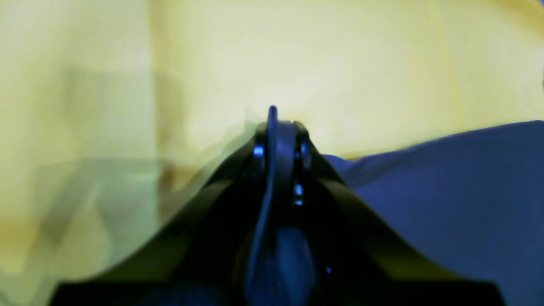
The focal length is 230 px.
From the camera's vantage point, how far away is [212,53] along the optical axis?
12.9 cm

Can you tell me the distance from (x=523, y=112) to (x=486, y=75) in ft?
0.192

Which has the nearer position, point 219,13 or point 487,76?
point 219,13

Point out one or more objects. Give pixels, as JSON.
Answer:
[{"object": "T-shirt", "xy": [446, 191]}]

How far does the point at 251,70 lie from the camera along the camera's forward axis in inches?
5.32

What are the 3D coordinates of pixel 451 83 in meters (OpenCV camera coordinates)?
(0.144, -0.060, 0.189)

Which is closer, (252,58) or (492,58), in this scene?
(252,58)

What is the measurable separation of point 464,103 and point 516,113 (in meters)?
0.075

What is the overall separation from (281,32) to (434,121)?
0.132 metres

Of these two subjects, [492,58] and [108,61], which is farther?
[492,58]

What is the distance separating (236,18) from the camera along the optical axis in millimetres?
136

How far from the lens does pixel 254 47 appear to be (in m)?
0.138

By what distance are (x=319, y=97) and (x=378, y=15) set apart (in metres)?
0.089

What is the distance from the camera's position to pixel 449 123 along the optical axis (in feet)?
0.589

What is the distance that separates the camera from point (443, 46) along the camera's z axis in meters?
0.192

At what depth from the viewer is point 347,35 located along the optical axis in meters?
0.161

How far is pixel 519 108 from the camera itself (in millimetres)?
217

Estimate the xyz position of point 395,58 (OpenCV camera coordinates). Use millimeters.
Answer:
(89, -72, 172)
